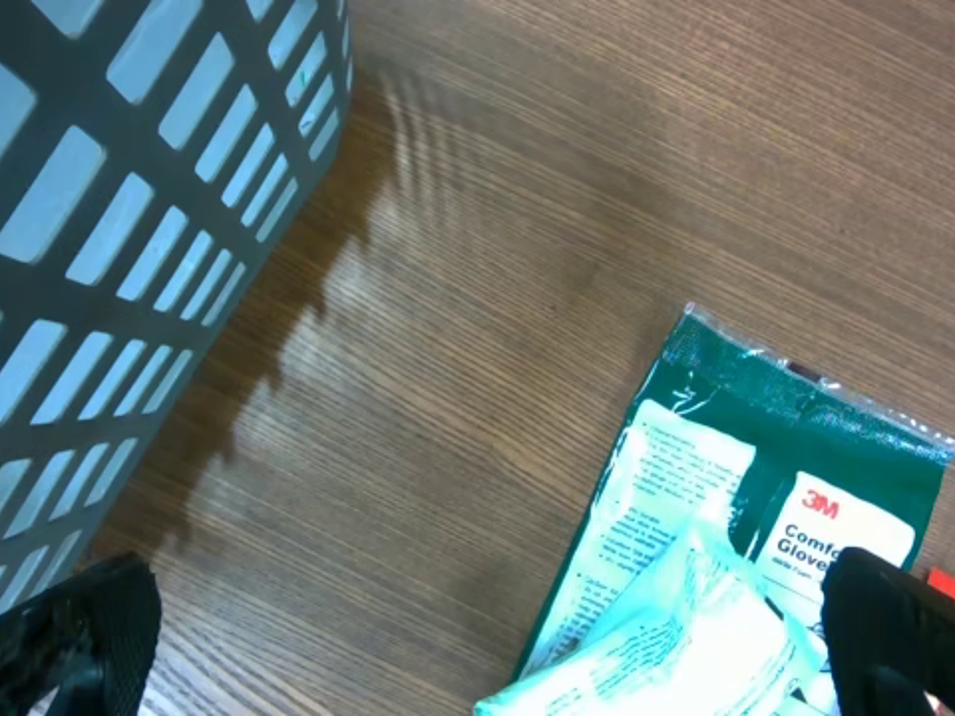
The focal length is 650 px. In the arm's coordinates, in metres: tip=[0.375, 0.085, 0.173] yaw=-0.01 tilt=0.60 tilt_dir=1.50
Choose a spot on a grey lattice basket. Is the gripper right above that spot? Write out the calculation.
Grey lattice basket: pixel (98, 136)
Where the gripper would land: (477, 497)
Gap right in the picture ≈ -0.074 m
Gap up in the picture ≈ 0.077 m
Picture right, in the arm's axes = (cos(yaw), sin(yaw)) = (cos(-0.01), sin(-0.01)) = (1.000, -0.010)
Picture up, in the arm's axes = (-sin(yaw), cos(yaw)) = (0.010, 1.000)
Move = gap right × picture right + gap up × picture up = -0.074 × (1.000, -0.010) + 0.077 × (0.010, 1.000) = (-0.073, 0.078) m
New position = tip + move = (0.375, 0.085) + (-0.073, 0.078) = (0.302, 0.163) m
Length of the move = √((-0.073)² + 0.078²) = 0.107 m
Lined up (within 0.02 m)? 0.107 ≥ 0.02, so no
